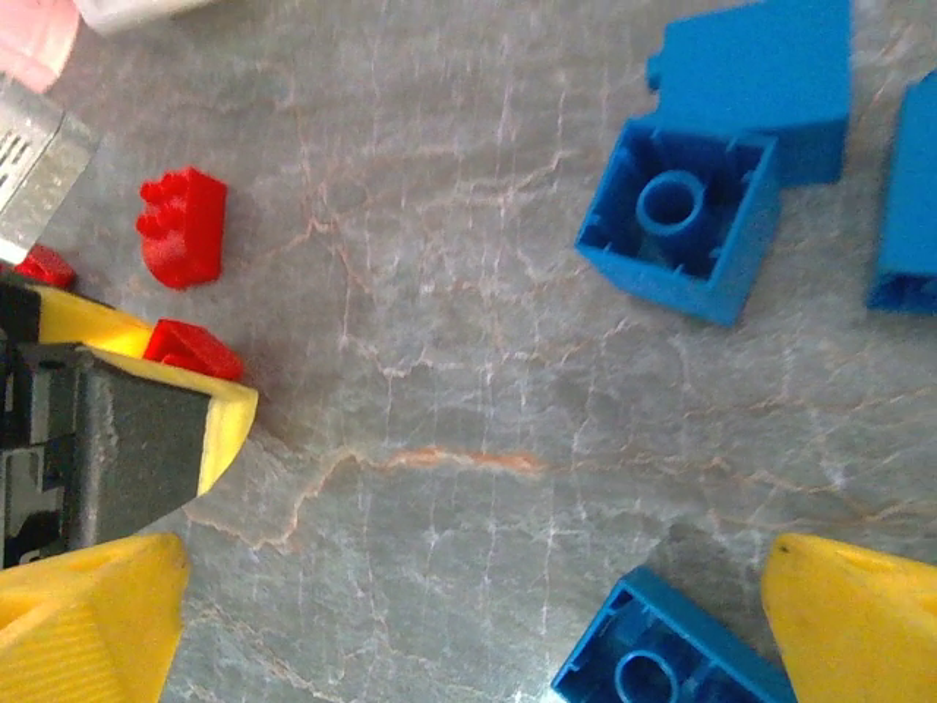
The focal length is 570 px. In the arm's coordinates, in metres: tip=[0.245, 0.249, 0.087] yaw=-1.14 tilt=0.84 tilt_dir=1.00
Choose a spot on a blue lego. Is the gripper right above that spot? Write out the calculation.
Blue lego: at (905, 270)
Going straight down, the gripper lands at: (612, 530)
Error right in the picture ≈ 0.069 m
Error up in the picture ≈ 0.051 m
Picture right, in the arm's axes = (cos(yaw), sin(yaw)) = (cos(-1.14), sin(-1.14)) = (0.418, -0.909)
Picture up, in the arm's axes = (-sin(yaw), cos(yaw)) = (0.909, 0.418)
Move = error right × picture right + error up × picture up = 0.069 × (0.418, -0.909) + 0.051 × (0.909, 0.418) = (0.075, -0.041) m
Target = tip + move = (0.245, 0.249) + (0.075, -0.041) = (0.320, 0.208) m
Length of the move = √(0.075² + (-0.041)²) = 0.085 m
Lined up (within 0.02 m)? 0.085 ≥ 0.02, so no
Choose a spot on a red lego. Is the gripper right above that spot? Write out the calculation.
Red lego: at (180, 226)
Going straight down, the gripper lands at: (612, 530)
Error right in the picture ≈ -0.175 m
Error up in the picture ≈ 0.119 m
Picture right, in the arm's axes = (cos(yaw), sin(yaw)) = (cos(-1.14), sin(-1.14)) = (0.418, -0.909)
Picture up, in the arm's axes = (-sin(yaw), cos(yaw)) = (0.909, 0.418)
Move = error right × picture right + error up × picture up = -0.175 × (0.418, -0.909) + 0.119 × (0.909, 0.418) = (0.035, 0.209) m
Target = tip + move = (0.245, 0.249) + (0.035, 0.209) = (0.280, 0.458) m
Length of the move = √(0.035² + 0.209²) = 0.212 m
Lined up (within 0.02 m)? 0.212 ≥ 0.02, so no
